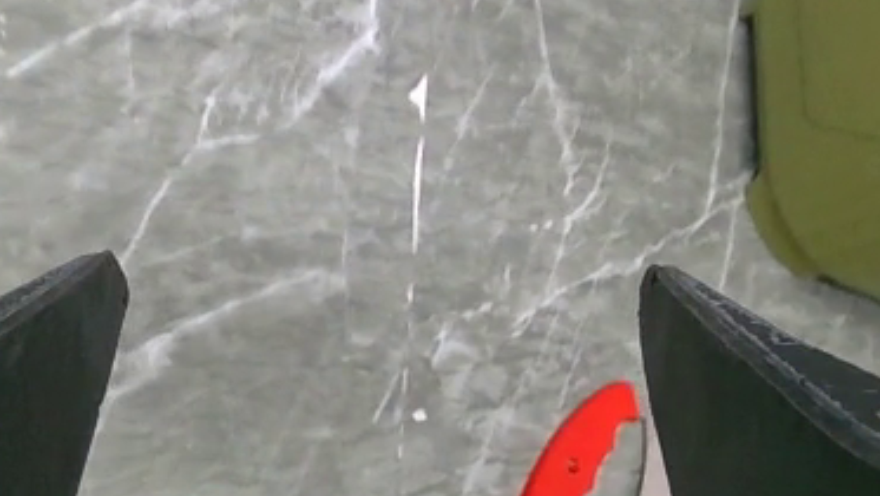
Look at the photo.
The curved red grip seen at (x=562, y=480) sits 12.6 in from the gripper's fingertips.
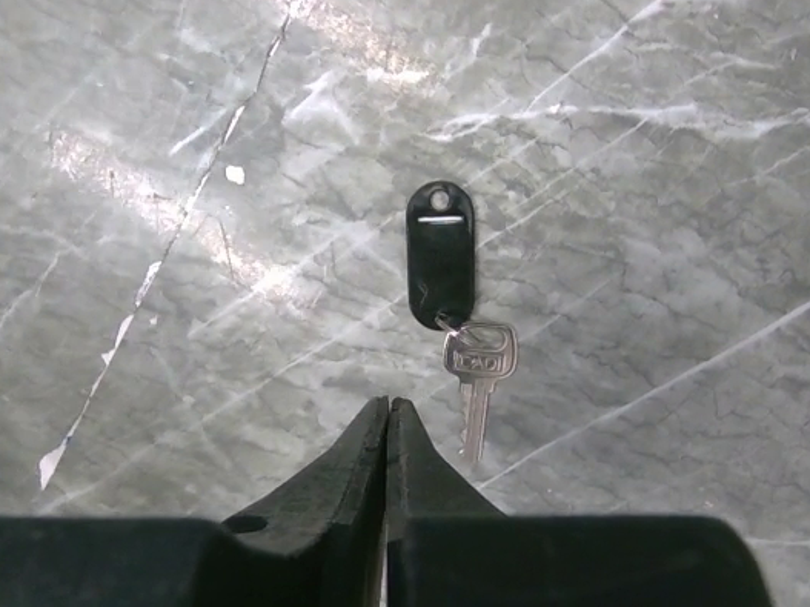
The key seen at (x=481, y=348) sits 2.7 in from the gripper's fingertips.
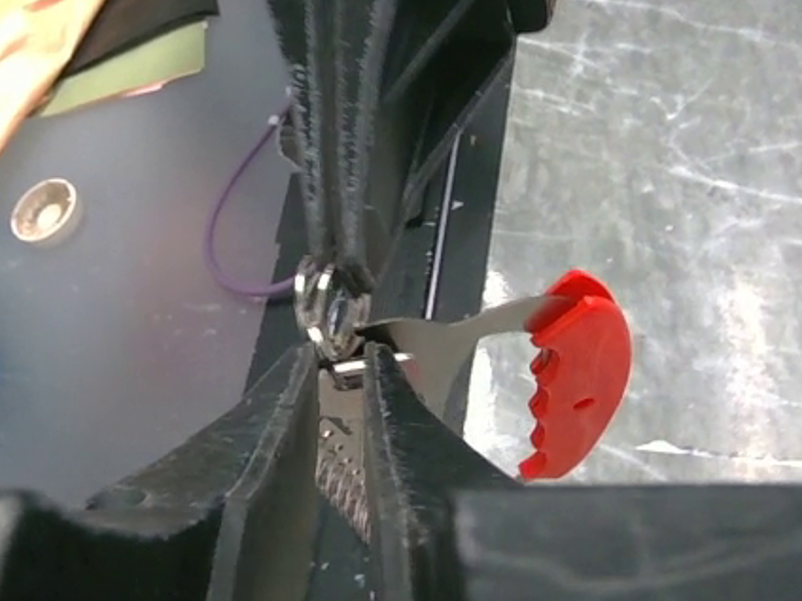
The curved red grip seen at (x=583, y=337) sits 2.8 in from the gripper's fingertips.
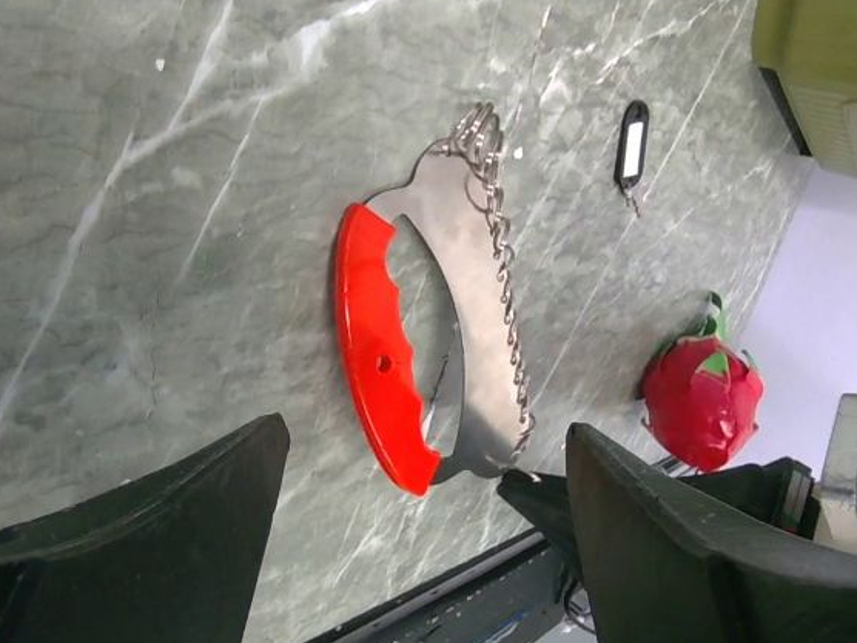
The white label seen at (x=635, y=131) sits 10.6 in from the gripper's fingertips.
